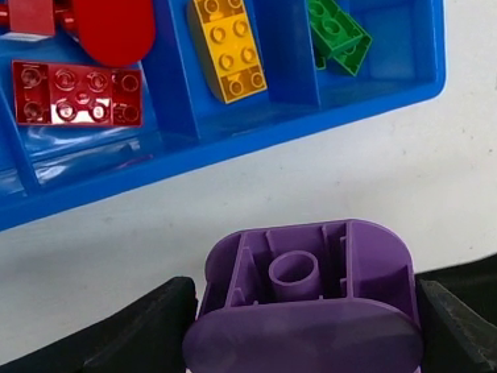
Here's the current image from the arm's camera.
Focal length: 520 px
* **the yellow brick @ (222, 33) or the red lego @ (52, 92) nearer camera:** red lego
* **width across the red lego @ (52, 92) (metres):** 0.031
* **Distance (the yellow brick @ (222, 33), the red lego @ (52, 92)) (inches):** 4.0
